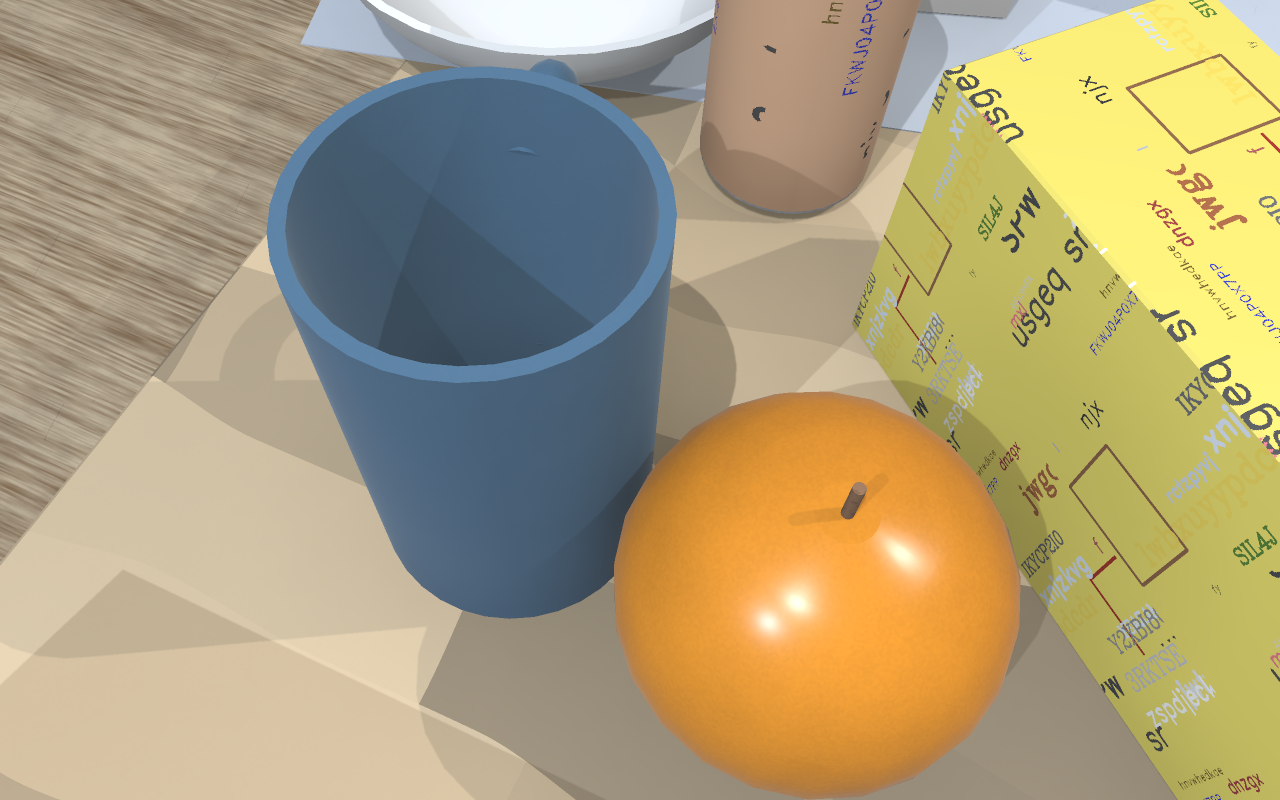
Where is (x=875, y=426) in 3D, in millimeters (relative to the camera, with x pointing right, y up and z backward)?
(46, -5, -205)

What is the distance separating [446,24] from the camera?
35.2 cm

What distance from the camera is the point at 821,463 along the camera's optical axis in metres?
0.196

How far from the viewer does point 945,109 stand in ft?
0.744

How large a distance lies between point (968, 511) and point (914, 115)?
0.621 feet

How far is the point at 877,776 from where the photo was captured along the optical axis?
0.195 m

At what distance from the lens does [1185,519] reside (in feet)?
0.669

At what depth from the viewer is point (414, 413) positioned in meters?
0.172

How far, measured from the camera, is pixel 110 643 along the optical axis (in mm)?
251

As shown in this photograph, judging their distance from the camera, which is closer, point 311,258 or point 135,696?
point 311,258

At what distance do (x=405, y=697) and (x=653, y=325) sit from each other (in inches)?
4.68

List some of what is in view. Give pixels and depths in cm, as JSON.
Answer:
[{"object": "mug", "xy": [486, 274], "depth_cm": 24.5}]

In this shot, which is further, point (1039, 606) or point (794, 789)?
point (1039, 606)

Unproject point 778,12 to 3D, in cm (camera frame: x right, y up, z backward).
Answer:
(3.4, 9.5, -25.9)

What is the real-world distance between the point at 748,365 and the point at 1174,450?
0.396ft

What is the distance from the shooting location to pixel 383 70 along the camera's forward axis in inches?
59.13

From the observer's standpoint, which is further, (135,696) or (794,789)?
(135,696)

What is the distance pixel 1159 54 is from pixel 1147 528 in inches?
3.96
